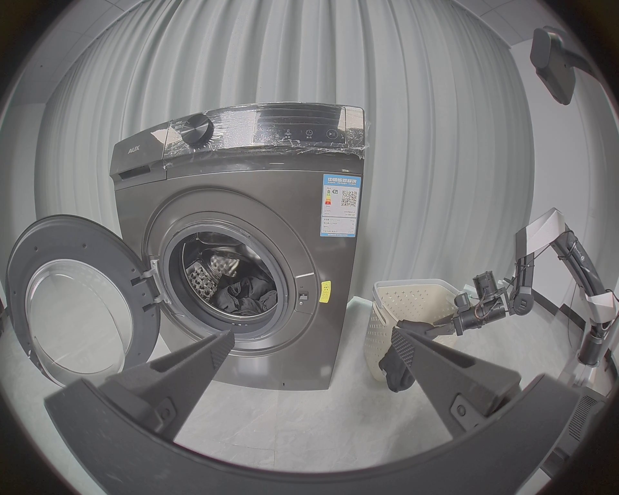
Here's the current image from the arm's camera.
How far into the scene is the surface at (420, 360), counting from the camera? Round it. roughly 7 cm
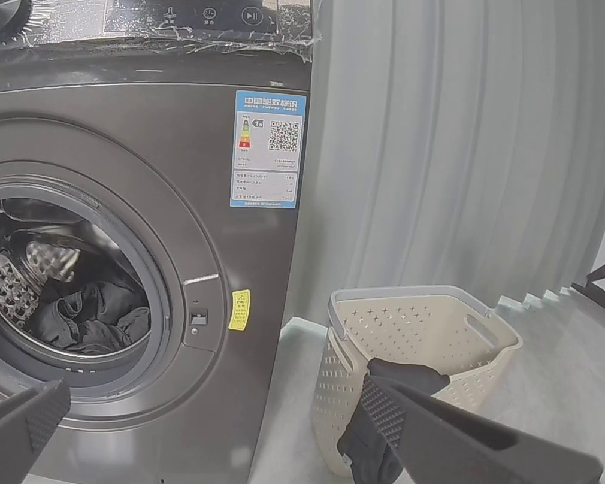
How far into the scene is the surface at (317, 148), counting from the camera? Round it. roughly 91 cm
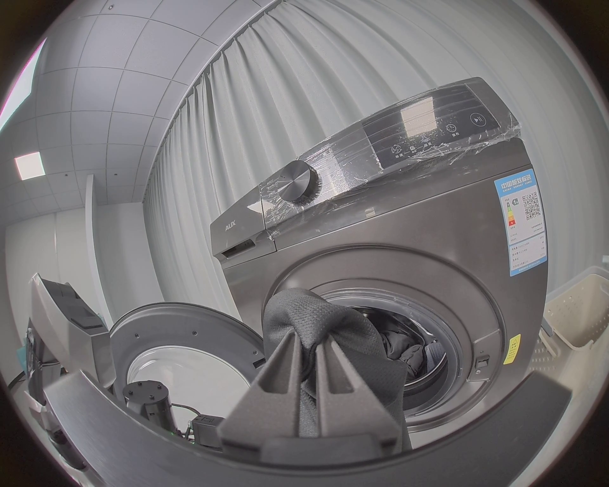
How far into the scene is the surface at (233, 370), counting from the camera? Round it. roughly 27 cm
